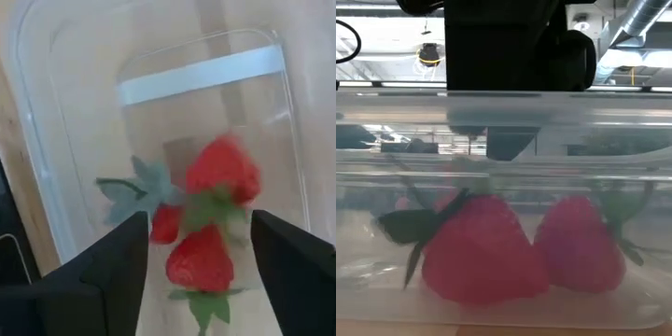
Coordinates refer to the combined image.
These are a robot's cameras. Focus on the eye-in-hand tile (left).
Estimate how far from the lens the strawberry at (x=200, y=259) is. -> Roughly 13.6 centimetres.
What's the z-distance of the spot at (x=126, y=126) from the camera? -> Roughly 15.7 centimetres.
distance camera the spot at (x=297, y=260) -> Roughly 7.3 centimetres.
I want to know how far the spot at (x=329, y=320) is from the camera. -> Roughly 6.1 centimetres.
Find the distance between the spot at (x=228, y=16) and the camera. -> Roughly 13.8 centimetres.
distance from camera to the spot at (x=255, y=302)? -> Roughly 16.2 centimetres.
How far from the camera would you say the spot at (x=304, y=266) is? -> Roughly 7.0 centimetres.
